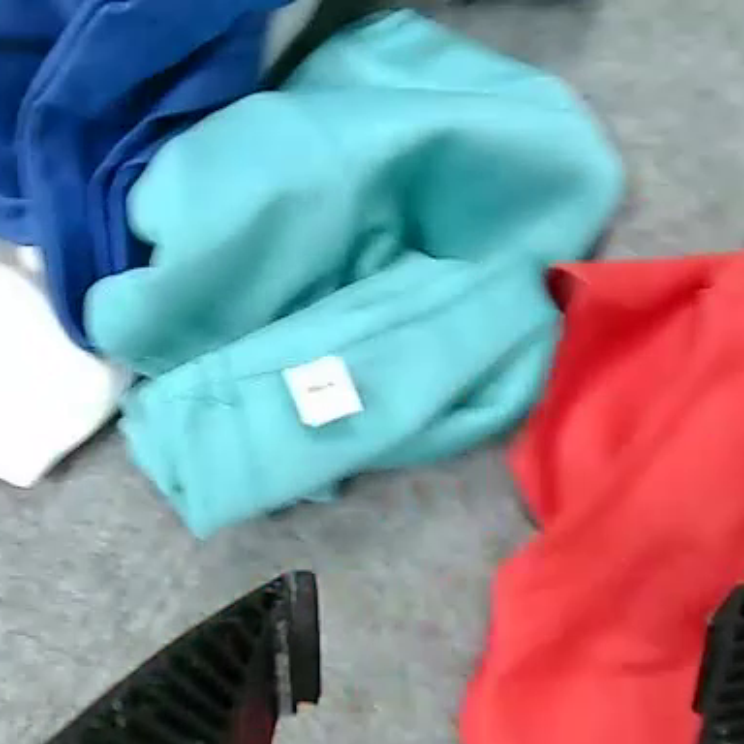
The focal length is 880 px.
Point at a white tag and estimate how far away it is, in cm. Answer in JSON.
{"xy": [320, 386], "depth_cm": 25.8}
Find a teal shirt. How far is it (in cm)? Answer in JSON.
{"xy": [371, 214], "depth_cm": 26.8}
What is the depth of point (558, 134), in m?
0.27
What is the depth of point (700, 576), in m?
0.28
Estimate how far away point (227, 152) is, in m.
0.26
